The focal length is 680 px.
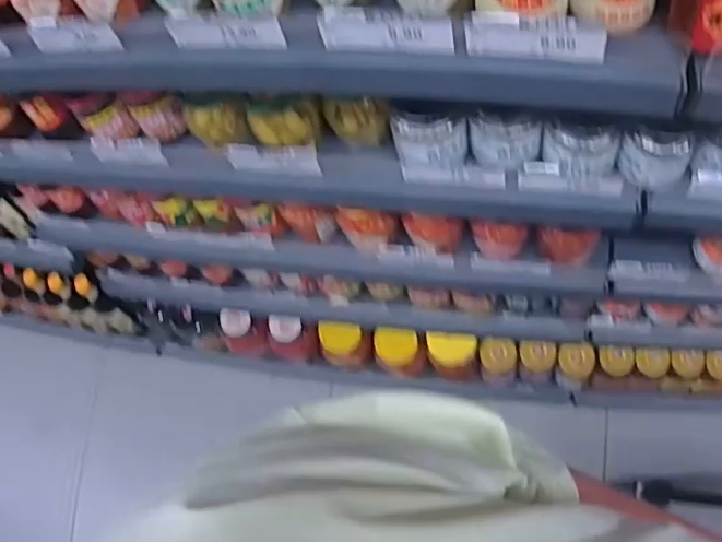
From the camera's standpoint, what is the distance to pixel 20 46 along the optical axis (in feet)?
1.83

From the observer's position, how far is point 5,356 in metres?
1.56

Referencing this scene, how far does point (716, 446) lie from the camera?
1135mm

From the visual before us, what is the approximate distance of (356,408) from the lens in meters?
0.31

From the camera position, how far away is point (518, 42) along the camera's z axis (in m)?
0.45

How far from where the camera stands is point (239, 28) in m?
0.49

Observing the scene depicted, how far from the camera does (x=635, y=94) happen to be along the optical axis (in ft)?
1.52
